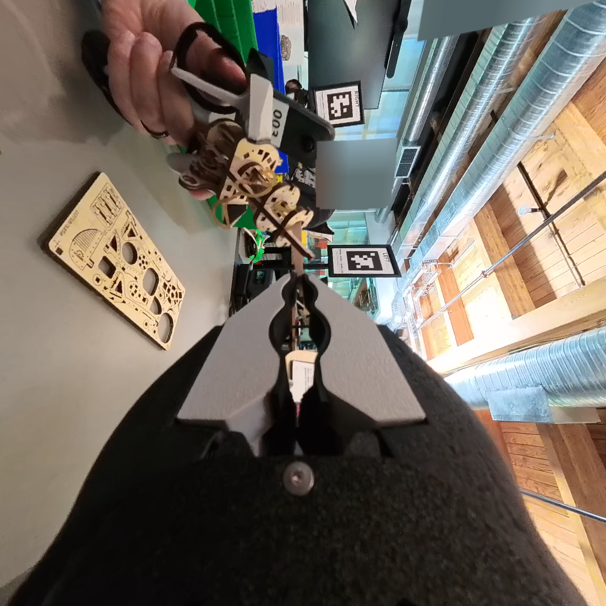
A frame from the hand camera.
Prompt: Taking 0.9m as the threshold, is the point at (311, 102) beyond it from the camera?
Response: yes

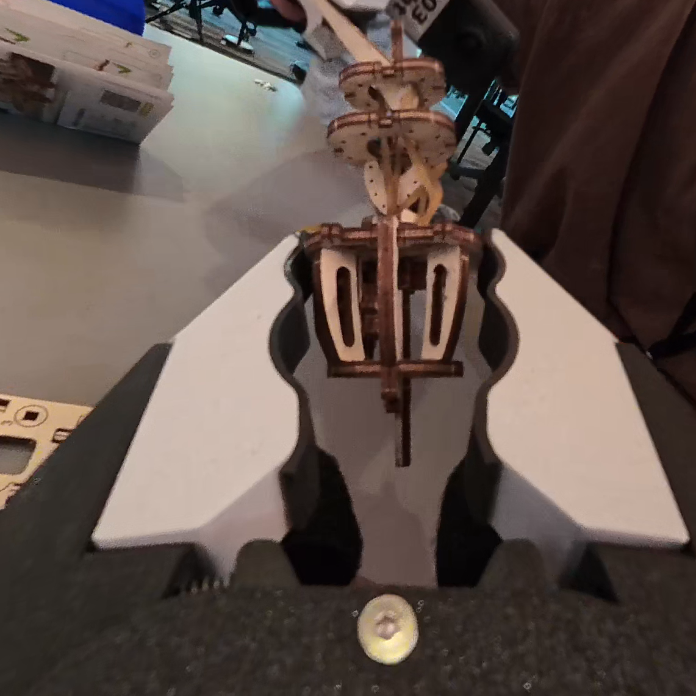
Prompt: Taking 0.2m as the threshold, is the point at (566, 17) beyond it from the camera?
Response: yes

